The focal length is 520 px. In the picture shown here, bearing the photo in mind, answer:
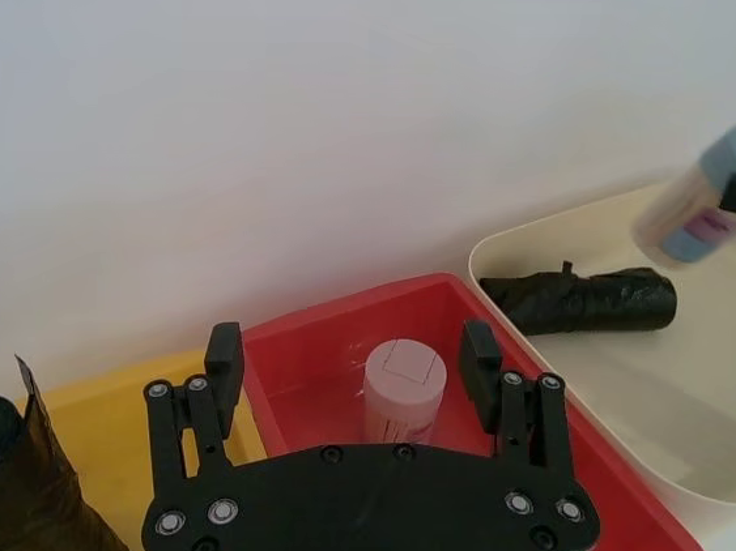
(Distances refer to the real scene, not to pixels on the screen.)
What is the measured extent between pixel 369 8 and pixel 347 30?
18mm

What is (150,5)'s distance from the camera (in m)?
0.26

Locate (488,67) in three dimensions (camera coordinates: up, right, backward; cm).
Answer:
(14.8, 8.5, -37.2)

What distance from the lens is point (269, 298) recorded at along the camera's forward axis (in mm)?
410

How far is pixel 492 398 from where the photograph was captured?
0.15m

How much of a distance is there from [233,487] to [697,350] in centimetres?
47.8

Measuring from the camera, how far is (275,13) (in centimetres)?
28.6

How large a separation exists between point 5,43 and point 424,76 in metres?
0.24

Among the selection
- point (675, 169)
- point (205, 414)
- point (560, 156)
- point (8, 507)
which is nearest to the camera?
point (205, 414)

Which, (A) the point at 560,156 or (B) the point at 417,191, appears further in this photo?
(A) the point at 560,156

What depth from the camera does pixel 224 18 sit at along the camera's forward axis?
10.86 inches

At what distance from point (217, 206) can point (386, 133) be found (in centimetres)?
12.8

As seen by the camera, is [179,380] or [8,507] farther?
[179,380]

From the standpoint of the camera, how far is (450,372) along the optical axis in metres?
0.42

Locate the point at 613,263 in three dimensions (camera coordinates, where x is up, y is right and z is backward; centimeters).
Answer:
(1.3, 25.4, -54.0)

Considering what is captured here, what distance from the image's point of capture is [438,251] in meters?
0.47

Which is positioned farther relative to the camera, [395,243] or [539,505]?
[395,243]

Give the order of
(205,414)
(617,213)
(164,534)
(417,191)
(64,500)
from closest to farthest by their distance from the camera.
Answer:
1. (164,534)
2. (205,414)
3. (64,500)
4. (417,191)
5. (617,213)

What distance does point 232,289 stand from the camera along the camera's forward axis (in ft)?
1.27

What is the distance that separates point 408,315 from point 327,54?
7.89 inches

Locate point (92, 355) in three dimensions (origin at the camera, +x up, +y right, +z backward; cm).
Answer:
(-5.8, -20.1, -36.4)

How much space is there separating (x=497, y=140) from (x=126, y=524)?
38.6 cm

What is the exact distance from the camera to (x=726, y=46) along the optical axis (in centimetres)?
47.6
